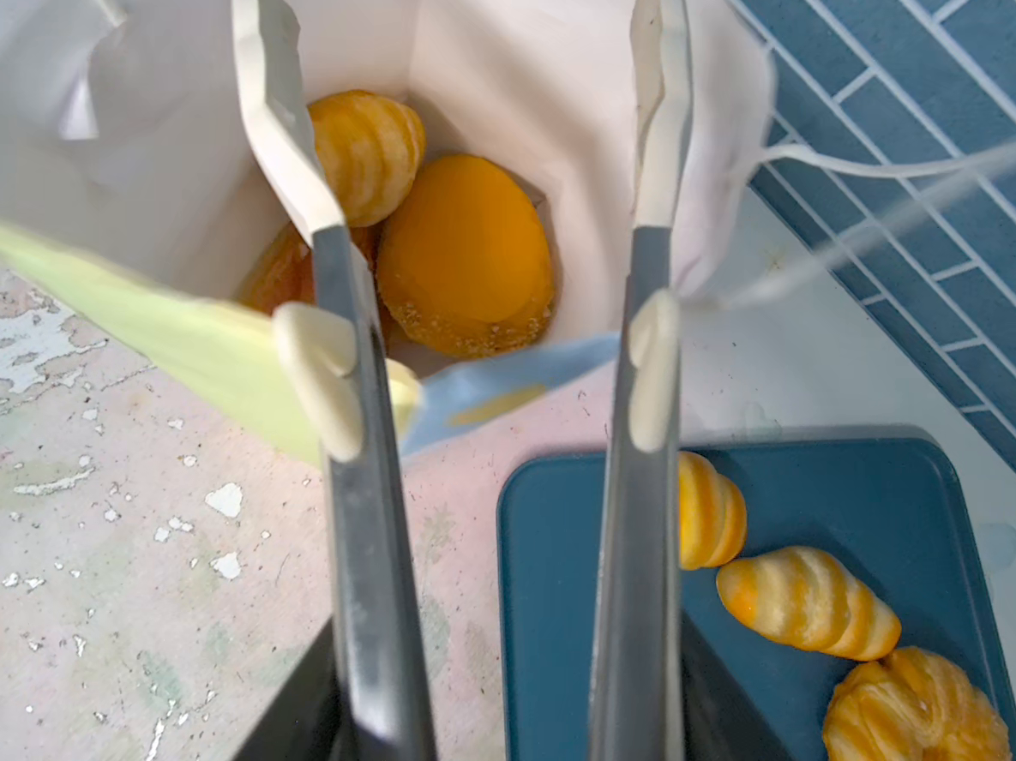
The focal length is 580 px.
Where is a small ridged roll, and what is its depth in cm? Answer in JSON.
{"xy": [789, 591], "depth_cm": 37.8}
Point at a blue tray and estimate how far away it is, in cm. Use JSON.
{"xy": [863, 499], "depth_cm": 45.3}
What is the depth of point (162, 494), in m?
0.349
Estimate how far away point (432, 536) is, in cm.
37.6
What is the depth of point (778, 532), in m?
0.427
